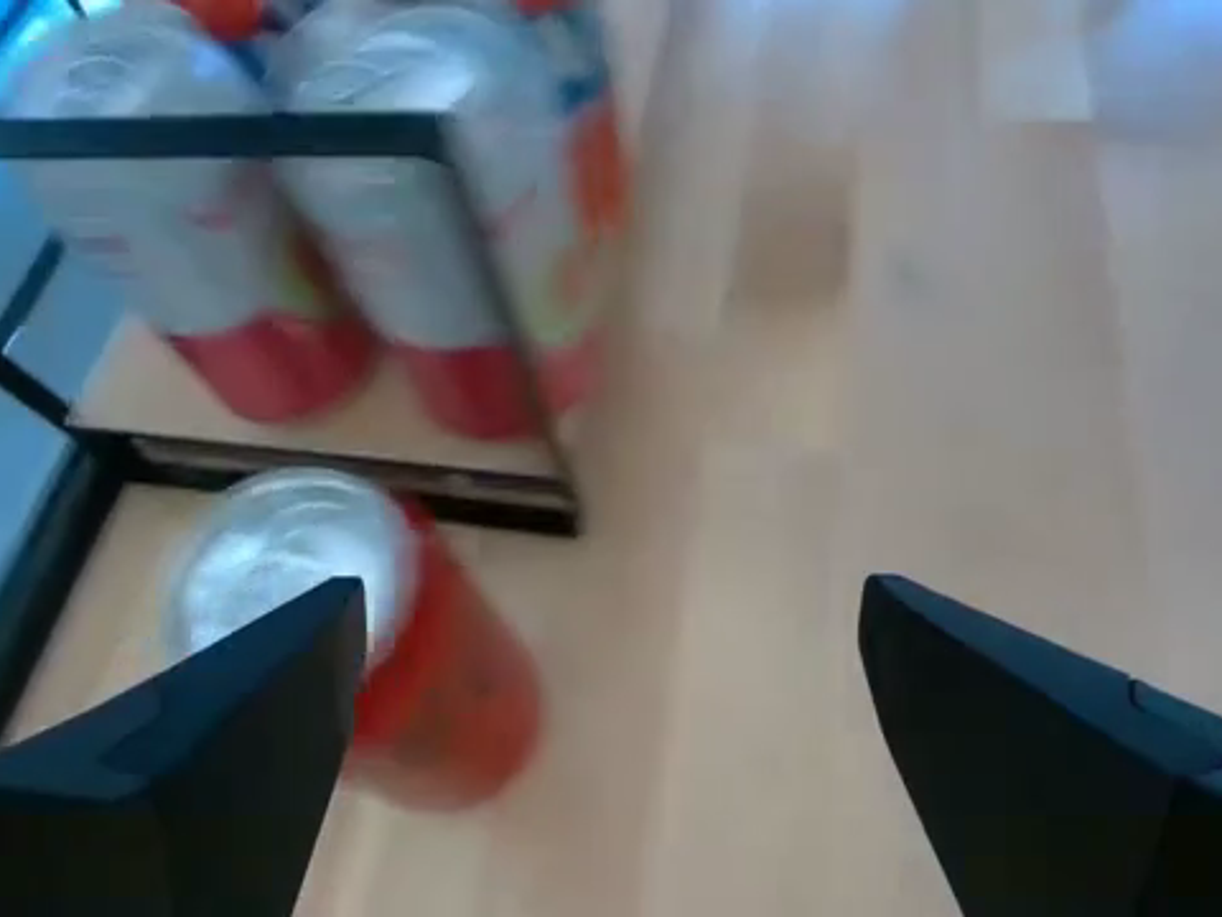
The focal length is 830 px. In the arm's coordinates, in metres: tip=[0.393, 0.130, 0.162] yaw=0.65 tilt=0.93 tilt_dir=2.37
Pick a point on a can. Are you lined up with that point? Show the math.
Can: at (304, 526)
Where the gripper would land, going straight down: (673, 818)
Gap right in the image: about -0.066 m
Gap up in the image: about 0.042 m
Image right, in the arm's axes = (cos(yaw), sin(yaw)) = (cos(0.65), sin(0.65)) = (0.796, 0.605)
Image up, in the arm's axes = (-sin(yaw), cos(yaw)) = (-0.605, 0.796)
Move = gap right * image right + gap up * image up = -0.066 * (0.796, 0.605) + 0.042 * (-0.605, 0.796) = (-0.078, -0.006) m
Target = tip + move = (0.393, 0.130) + (-0.078, -0.006) = (0.315, 0.124) m
Length of the move = sqrt((-0.078)^2 + (-0.006)^2) = 0.078 m
Lined up (within 0.02 m)? 0.078 >= 0.02, so no
